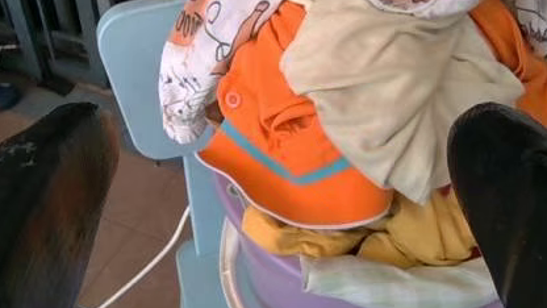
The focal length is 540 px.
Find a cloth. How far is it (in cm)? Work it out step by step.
Pixel: (268, 146)
Endpoints: (237, 54), (321, 227)
Size in the image = √((321 - 237)² + (227 - 54)²) = 192 px
Real size ≈ 13.5 cm
Distance from the camera = focal length × real size / size in the image = 540 × 13.5 / 192 = 38.0 cm
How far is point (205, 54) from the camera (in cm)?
42.7
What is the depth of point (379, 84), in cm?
31.0
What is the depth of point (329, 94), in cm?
31.6
